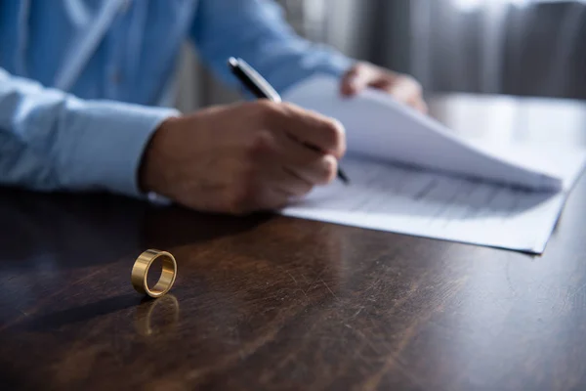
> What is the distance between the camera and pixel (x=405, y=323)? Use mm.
481
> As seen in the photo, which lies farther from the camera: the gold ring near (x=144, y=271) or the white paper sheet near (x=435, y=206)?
white paper sheet
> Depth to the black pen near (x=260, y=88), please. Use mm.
689
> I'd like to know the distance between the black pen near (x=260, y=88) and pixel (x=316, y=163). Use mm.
78
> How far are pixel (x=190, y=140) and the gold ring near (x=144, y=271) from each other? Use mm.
171
